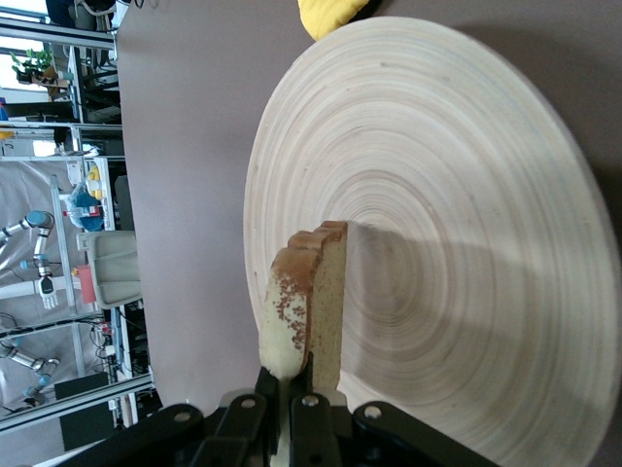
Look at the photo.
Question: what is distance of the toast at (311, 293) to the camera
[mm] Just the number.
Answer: 139

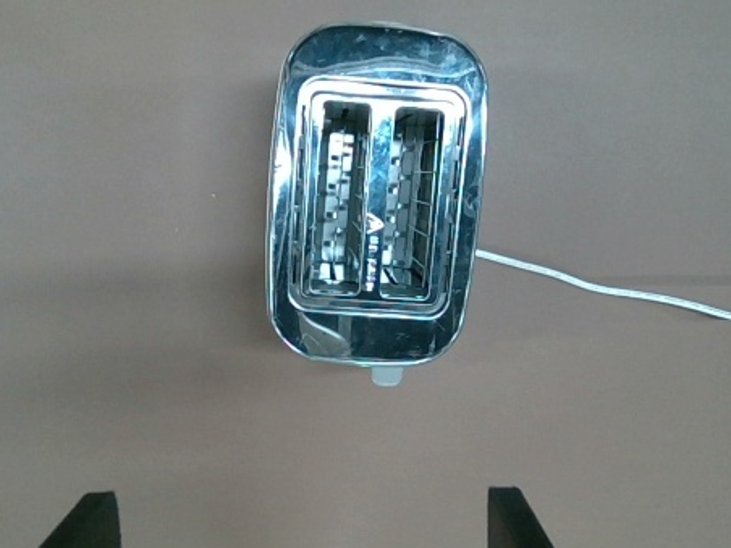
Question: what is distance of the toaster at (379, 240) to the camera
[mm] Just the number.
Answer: 462

